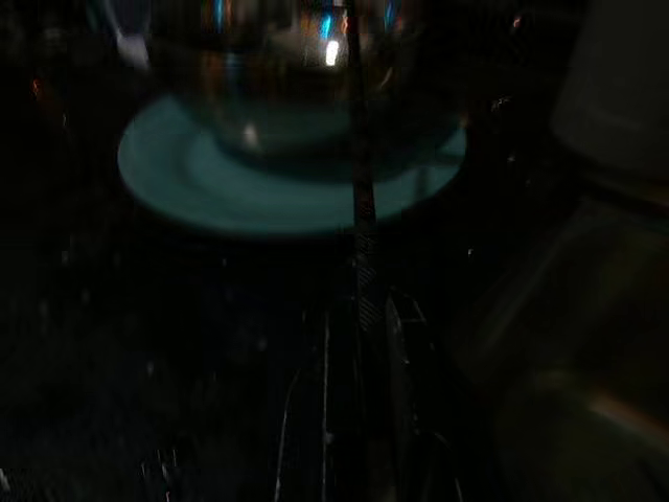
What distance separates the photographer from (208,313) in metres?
0.18

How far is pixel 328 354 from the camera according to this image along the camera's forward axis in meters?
0.08

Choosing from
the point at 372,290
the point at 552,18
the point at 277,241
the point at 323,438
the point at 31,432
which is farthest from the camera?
the point at 552,18

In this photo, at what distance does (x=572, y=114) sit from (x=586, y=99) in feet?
0.04

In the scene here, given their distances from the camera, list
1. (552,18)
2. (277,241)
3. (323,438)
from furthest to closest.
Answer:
(552,18) > (277,241) > (323,438)

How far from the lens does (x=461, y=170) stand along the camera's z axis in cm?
27.2

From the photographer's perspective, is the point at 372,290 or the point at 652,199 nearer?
the point at 372,290

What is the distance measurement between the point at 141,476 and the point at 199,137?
0.21 meters

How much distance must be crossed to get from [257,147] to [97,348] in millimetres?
137

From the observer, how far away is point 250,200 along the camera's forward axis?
0.793 feet

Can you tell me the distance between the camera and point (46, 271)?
20.4 cm

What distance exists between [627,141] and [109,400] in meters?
0.31

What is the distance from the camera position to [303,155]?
0.26 m

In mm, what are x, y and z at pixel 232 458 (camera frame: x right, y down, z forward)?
(-33, 68, 135)

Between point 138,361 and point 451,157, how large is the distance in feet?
0.69

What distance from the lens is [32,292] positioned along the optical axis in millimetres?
193

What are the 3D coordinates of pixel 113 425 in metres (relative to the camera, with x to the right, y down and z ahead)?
(-0.076, 0.061, 0.144)

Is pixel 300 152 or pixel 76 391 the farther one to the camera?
pixel 300 152

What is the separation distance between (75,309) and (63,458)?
7.0cm

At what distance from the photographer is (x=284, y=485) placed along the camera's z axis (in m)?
0.06

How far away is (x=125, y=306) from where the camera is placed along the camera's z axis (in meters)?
0.19

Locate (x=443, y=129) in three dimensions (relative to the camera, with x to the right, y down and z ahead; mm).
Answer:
(77, -83, 300)

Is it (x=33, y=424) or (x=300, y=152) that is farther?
(x=300, y=152)
